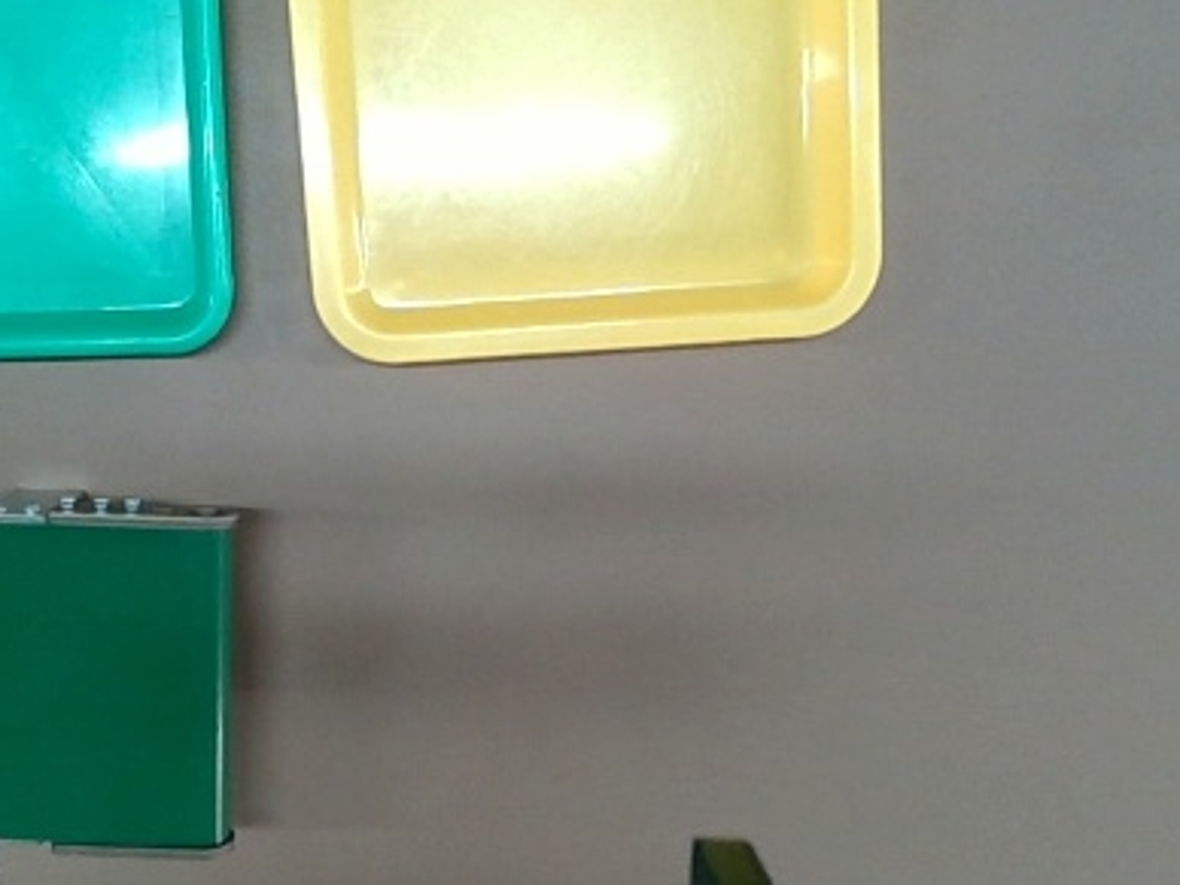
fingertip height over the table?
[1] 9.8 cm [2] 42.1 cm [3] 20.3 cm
[2]
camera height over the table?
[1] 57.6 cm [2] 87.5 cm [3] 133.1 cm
[1]
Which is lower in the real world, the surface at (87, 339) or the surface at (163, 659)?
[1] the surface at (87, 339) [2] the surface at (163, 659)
[1]
